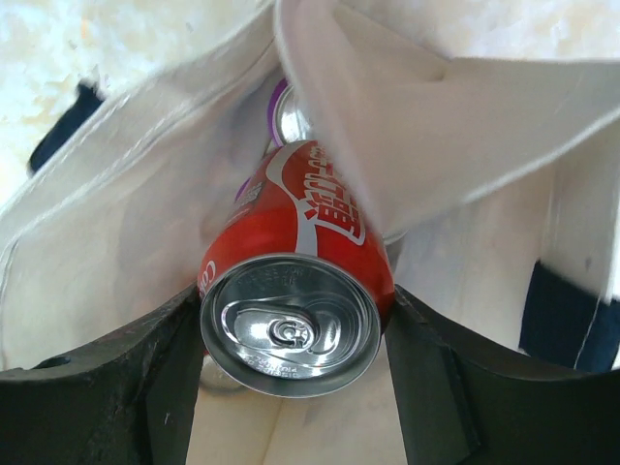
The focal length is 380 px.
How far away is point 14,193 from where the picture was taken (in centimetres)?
37.7

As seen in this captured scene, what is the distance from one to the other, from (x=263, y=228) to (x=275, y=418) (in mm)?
266

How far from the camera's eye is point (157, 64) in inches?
12.90

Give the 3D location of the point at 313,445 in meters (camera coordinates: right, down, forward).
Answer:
(0.002, 0.149, 0.268)

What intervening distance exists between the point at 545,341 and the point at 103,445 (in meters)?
0.136

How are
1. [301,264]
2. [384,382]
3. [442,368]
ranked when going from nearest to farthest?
[442,368]
[301,264]
[384,382]

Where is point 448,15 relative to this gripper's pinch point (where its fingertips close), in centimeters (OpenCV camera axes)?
(11.5, -19.7, 15.4)

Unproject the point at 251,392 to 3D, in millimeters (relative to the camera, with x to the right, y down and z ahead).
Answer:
(-52, 139, 335)

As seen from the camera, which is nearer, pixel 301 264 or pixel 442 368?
pixel 442 368

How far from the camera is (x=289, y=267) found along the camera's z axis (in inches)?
4.42

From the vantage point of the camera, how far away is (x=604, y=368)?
0.114 metres

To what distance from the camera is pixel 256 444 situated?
300 mm

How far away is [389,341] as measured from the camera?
0.470ft

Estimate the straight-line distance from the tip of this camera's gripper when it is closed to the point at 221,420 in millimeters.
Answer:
213

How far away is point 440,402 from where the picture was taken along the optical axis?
91 millimetres

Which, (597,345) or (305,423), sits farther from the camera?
(305,423)

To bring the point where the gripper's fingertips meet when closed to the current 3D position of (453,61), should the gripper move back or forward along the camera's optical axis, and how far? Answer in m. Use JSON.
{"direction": "forward", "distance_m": 0.156}

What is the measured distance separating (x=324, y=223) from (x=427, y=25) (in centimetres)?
26.6

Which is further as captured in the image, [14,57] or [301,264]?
[14,57]

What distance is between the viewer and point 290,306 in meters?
0.120

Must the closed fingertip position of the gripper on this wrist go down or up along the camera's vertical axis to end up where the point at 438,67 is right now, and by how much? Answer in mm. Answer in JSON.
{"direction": "up", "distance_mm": 162}

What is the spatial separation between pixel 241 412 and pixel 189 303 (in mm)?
236

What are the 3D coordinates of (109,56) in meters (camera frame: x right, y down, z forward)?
(-0.174, -0.156, 0.328)

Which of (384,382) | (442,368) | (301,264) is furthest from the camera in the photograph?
(384,382)

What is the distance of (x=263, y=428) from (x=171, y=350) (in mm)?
251

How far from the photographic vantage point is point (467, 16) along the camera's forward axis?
303 mm

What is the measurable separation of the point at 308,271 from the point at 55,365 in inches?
2.57
